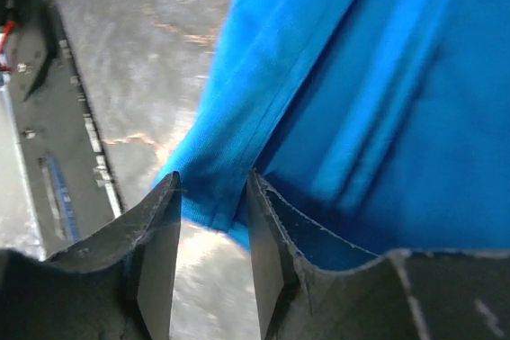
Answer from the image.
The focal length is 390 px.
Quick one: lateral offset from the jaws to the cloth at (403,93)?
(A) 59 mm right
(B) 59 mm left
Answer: A
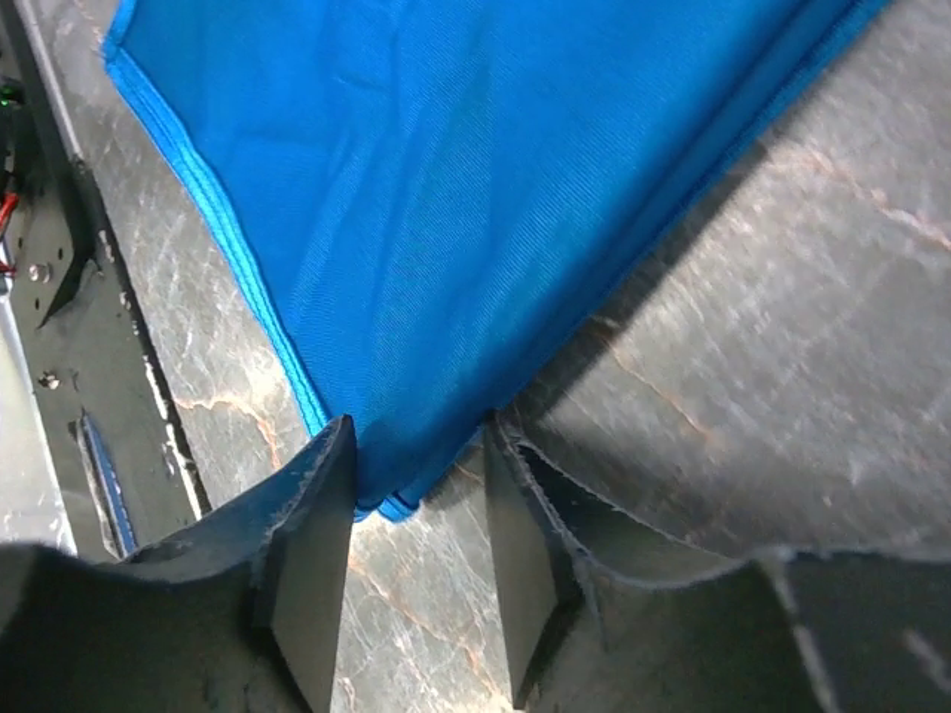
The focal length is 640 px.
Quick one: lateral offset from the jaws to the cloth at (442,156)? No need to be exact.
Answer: 5 mm right
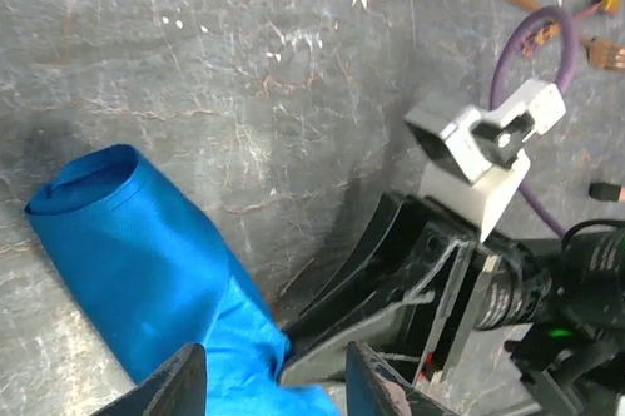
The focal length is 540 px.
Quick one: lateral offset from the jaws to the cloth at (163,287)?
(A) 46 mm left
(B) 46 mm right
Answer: A
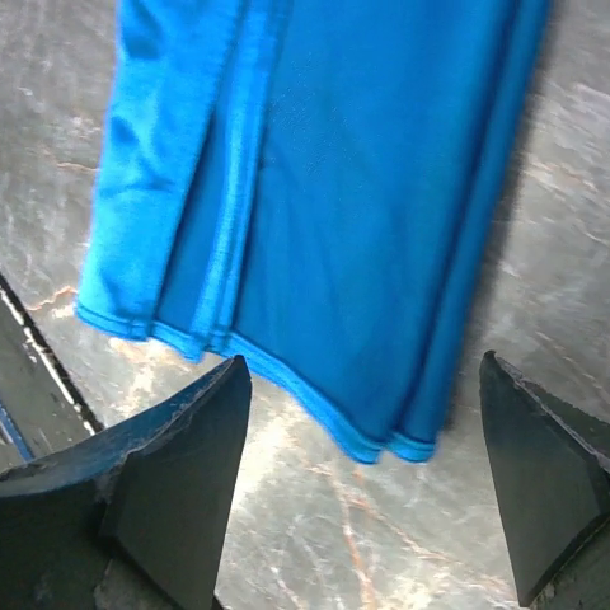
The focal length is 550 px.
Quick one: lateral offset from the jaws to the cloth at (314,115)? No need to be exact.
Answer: 17 mm left
